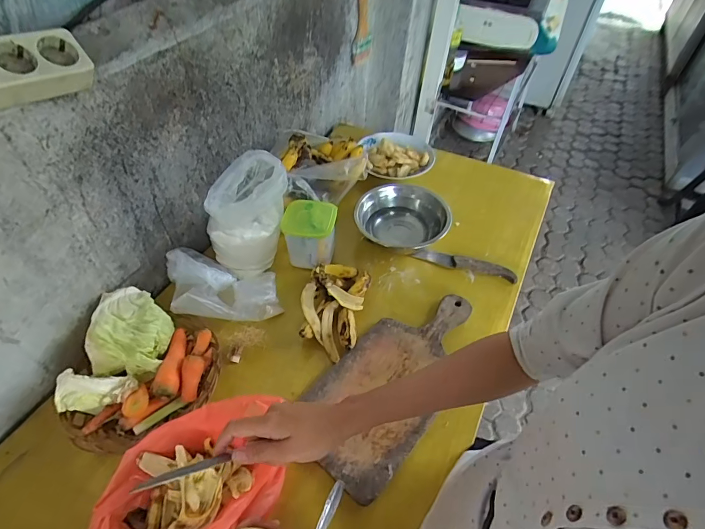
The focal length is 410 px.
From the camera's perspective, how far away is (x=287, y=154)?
859mm

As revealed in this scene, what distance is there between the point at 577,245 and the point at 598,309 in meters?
1.870

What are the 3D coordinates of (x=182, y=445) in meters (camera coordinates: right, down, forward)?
(-0.212, 0.226, 0.505)

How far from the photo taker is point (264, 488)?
19.38 inches

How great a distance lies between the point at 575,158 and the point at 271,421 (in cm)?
265.0

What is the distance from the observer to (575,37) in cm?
234.6

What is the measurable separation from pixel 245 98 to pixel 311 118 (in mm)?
288

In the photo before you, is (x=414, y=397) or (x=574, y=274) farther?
(x=574, y=274)

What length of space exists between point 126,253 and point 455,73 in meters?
1.286

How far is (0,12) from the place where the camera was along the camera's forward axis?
49.4cm

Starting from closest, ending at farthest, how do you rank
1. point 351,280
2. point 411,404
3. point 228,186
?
point 411,404 < point 228,186 < point 351,280

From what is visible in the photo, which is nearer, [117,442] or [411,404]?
[411,404]

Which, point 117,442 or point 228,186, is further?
point 228,186

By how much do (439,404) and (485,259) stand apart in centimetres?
47.4

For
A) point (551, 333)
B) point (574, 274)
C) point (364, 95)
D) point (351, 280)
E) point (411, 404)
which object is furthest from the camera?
point (574, 274)

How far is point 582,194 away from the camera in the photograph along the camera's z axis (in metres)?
2.201

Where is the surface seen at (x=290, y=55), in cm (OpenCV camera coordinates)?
(-13.4, -45.4, 87.9)

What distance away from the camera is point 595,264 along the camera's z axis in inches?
73.19

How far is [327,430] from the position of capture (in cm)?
39.6

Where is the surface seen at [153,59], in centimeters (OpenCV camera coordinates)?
(-28.8, -29.7, 58.6)

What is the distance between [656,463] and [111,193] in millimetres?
683

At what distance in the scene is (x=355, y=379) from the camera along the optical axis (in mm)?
632

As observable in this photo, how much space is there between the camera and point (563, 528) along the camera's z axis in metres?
0.246
